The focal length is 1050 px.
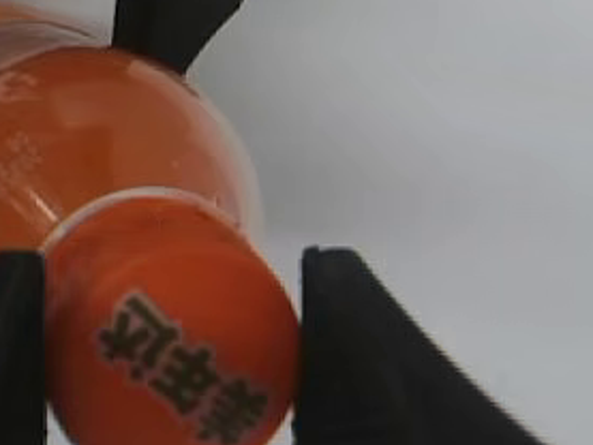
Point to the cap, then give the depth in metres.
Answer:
(172, 366), 0.113 metres

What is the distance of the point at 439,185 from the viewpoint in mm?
390

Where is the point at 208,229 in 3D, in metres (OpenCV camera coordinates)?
(-0.010, 0.001, 0.119)

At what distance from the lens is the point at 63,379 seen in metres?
0.112

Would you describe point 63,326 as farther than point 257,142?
No

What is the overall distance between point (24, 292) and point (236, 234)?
2.7 cm

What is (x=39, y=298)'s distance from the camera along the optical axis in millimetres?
107

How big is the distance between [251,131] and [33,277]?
10.05 inches

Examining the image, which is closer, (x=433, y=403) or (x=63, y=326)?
(x=433, y=403)

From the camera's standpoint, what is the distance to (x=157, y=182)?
140 millimetres

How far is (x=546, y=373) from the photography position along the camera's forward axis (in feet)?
1.383

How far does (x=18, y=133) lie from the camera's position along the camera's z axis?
0.480 ft

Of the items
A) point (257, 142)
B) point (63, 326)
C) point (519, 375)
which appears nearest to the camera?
point (63, 326)

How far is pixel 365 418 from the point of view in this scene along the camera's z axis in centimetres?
9.0

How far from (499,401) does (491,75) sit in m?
0.123

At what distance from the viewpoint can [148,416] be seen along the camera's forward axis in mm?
114

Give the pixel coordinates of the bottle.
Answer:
(54,159)

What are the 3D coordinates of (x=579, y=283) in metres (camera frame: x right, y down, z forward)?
(0.106, 0.022, 0.418)

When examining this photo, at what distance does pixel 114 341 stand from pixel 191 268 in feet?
0.037
